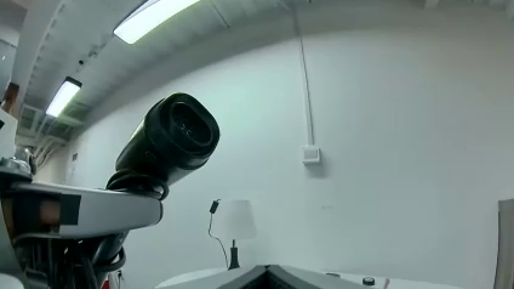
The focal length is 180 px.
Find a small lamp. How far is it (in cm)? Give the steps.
Pixel: (234, 222)
Edge pixels: (215, 234), (255, 234)
Size in the image = 255 - 215 = 40 px
Actual size: about 17.5 cm
Depth = focal length * actual size / size in the image = 180 * 17.5 / 40 = 78.8 cm
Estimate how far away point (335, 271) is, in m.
0.779
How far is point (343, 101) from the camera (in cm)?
91.6
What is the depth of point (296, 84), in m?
1.037
